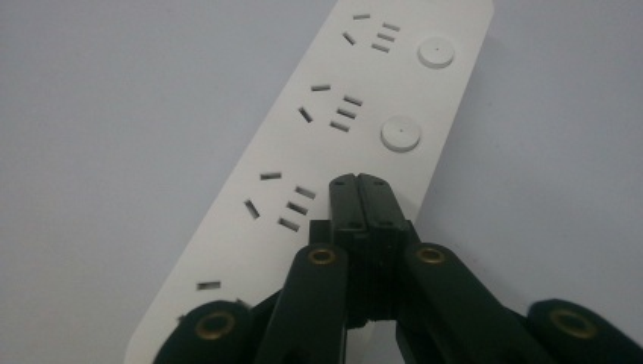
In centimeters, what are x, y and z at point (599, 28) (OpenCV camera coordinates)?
(15.1, -8.3, 17.8)

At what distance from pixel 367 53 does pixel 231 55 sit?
83mm

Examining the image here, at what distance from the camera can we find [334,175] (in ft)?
0.39

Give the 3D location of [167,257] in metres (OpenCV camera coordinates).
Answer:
(-0.065, 0.032, 0.140)

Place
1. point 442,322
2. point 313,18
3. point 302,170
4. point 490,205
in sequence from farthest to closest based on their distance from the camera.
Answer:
point 313,18
point 490,205
point 302,170
point 442,322

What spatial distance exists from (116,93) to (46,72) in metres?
0.05

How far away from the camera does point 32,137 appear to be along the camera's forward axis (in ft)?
0.54

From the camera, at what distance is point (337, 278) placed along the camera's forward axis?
6.2 cm

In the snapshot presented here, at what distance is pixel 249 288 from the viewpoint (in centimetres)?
10.4

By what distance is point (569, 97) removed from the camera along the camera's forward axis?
162 millimetres

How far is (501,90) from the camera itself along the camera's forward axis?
0.17m

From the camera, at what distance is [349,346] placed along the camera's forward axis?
81mm

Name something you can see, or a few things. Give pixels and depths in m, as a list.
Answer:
- round button [399,134]: 0.121 m
- power strip [319,152]: 0.121 m

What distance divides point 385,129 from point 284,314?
0.278 feet

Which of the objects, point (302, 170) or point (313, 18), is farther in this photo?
point (313, 18)

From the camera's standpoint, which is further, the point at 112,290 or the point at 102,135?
the point at 102,135

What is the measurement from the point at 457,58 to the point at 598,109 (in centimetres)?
8.4

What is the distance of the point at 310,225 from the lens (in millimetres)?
105
